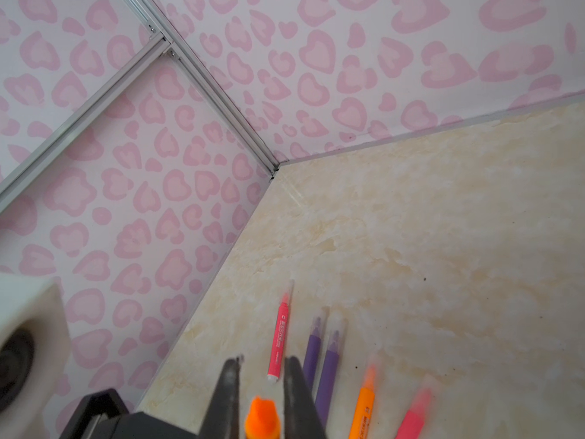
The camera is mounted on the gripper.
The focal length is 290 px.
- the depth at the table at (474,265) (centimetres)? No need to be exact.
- 34 centimetres
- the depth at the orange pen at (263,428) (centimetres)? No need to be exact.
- 7 centimetres
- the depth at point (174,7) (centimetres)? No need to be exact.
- 58 centimetres
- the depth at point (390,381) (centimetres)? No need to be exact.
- 32 centimetres
